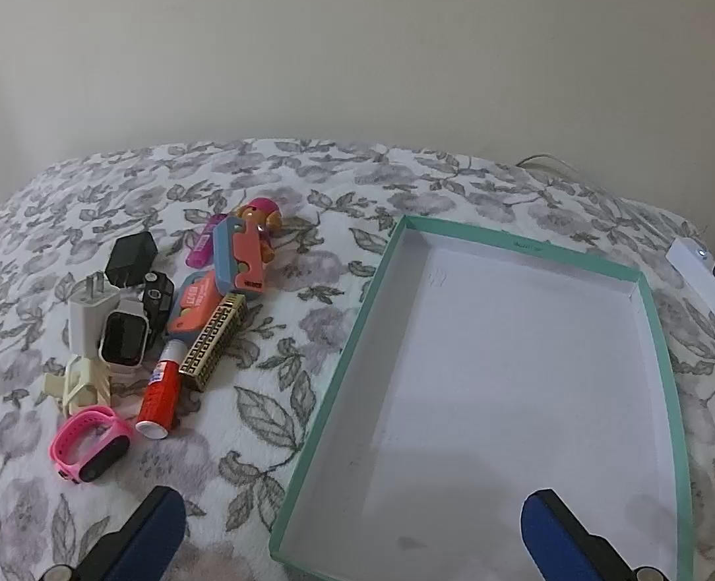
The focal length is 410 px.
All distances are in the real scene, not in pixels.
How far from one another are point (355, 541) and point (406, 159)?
462 millimetres

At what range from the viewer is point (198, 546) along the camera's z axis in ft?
0.590

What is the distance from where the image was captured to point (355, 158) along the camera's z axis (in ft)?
1.735

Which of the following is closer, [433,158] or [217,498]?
[217,498]

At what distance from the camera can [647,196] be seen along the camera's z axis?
1.624 ft

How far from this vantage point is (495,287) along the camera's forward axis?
1.073 feet

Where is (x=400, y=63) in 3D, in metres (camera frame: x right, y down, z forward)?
(0.061, -0.327, 0.513)

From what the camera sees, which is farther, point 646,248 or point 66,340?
point 646,248

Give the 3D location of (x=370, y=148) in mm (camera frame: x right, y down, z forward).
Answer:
(19, -205, 557)

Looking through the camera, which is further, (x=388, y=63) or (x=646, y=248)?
(x=388, y=63)

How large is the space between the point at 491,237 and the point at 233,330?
0.230 m

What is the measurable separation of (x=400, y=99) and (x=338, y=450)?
500mm

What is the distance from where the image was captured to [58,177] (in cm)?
65.4

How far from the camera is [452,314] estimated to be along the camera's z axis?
0.997 feet

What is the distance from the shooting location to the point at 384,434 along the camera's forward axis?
0.231 meters

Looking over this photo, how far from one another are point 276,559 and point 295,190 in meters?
0.394

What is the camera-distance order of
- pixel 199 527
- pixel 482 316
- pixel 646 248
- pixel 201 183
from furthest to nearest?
pixel 201 183 → pixel 646 248 → pixel 482 316 → pixel 199 527

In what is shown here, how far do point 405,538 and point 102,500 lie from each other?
192 millimetres

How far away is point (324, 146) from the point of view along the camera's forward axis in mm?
567

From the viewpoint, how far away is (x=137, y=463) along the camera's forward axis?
0.713ft

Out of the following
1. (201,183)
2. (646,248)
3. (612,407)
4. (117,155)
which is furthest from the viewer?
(117,155)

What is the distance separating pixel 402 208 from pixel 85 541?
40.9 centimetres

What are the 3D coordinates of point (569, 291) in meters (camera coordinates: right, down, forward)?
(0.186, -0.006, 0.325)
